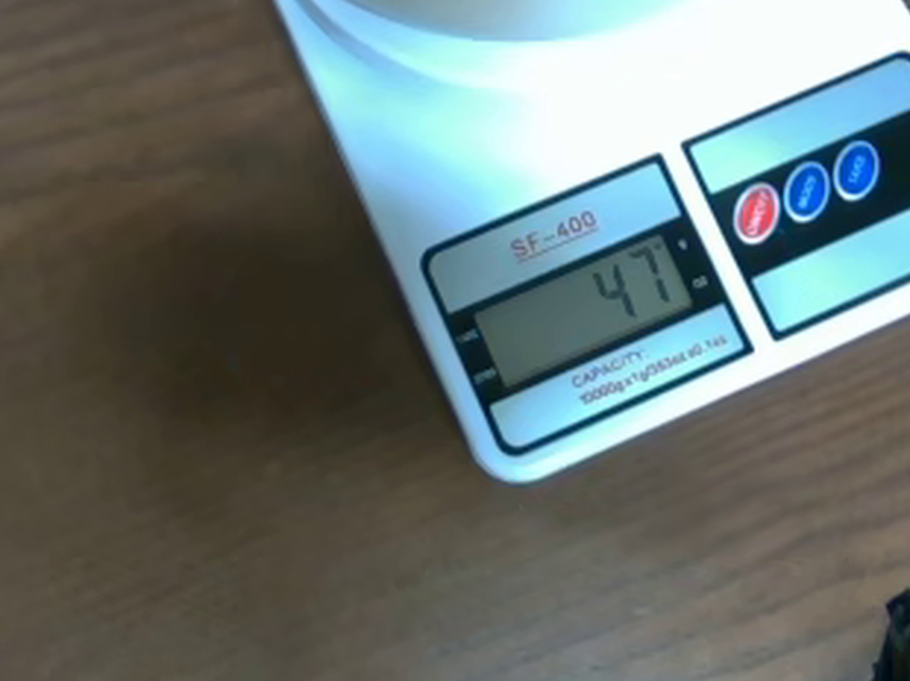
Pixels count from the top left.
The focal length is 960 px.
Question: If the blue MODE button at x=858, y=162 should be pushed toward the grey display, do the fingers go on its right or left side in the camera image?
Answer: right

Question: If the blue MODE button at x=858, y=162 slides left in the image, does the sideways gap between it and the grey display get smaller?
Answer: yes

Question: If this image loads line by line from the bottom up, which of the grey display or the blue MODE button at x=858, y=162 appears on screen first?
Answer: the grey display

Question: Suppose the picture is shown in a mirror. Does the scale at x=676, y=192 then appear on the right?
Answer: no

